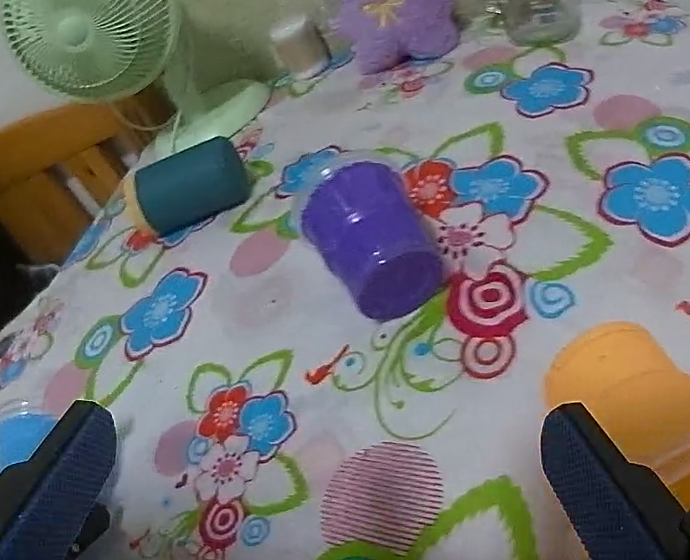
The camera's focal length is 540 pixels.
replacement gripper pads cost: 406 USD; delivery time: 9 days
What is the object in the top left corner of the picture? A light green electric fan.
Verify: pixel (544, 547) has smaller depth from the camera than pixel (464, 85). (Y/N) Y
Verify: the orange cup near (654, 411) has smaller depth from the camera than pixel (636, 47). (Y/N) Y
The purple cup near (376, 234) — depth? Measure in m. 0.282
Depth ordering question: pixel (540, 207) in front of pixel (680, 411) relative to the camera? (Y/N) N
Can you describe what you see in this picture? A table with a colorful floral tablecloth holds several cups, a small green fan and a purple plush item, with gripper fingers visible at the lower corners.
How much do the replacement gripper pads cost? 406 USD
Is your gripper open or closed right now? It is open.
